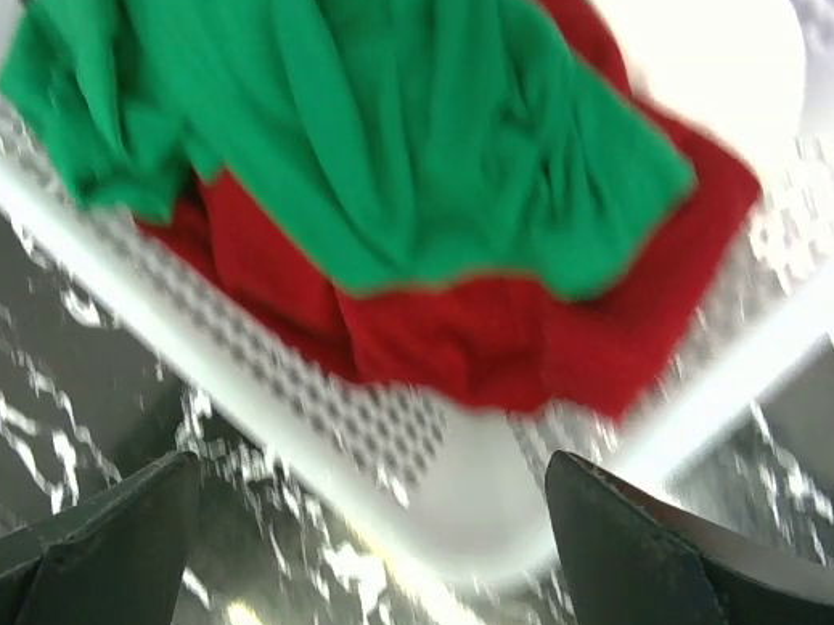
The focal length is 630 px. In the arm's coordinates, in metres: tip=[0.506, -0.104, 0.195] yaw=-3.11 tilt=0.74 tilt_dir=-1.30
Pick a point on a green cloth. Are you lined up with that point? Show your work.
Green cloth: pixel (426, 137)
Spot straight below the gripper: (436, 387)
Offset right in the picture ≈ 0.002 m
Offset up in the picture ≈ 0.090 m
Picture right, in the arm's axes = (cos(yaw), sin(yaw)) = (cos(-3.11), sin(-3.11)) = (-1.000, -0.032)
Picture up, in the arm's axes = (-sin(yaw), cos(yaw)) = (0.032, -1.000)
Move = offset right × picture right + offset up × picture up = 0.002 × (-1.000, -0.032) + 0.090 × (0.032, -1.000) = (0.001, -0.090) m
Goal = tip + move = (0.506, -0.104) + (0.001, -0.090) = (0.507, -0.194) m
Distance to move = √(0.001² + (-0.090)²) = 0.090 m
Lined up (within 0.02 m)? 0.090 ≥ 0.02, so no
